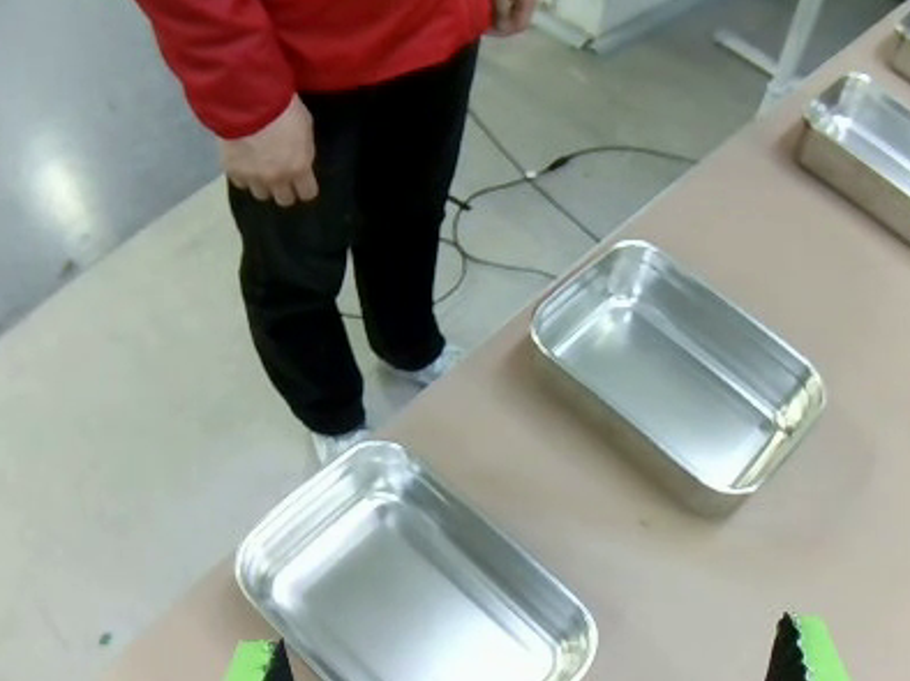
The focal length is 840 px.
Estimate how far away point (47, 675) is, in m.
1.303
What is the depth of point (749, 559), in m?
0.524
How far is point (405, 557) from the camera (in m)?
0.508
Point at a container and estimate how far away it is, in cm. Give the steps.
Pixel: (691, 384)
Edge pixels: (571, 277), (780, 462)
Span in pixels = √((780 − 571)² + (462 − 277)²) = 279 px
Actual span ≈ 19.0 cm
Distance = focal length × actual span ÷ span in pixels = 840 × 19.0 ÷ 279 = 57.2 cm
